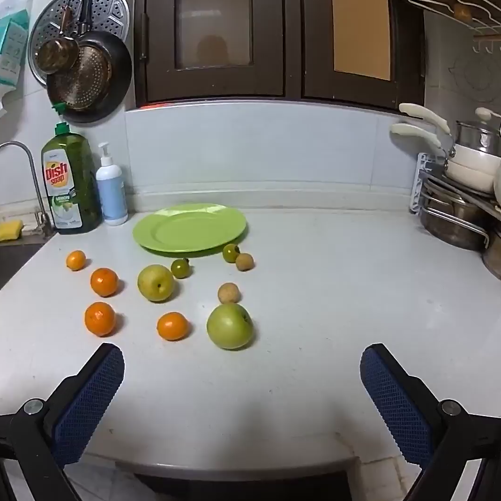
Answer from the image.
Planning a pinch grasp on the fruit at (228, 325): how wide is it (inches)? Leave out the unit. 1.9
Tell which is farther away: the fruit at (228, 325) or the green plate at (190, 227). green plate
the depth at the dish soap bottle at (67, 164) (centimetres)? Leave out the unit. 49.8
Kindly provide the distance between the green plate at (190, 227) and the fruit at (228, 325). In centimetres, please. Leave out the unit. 33.3
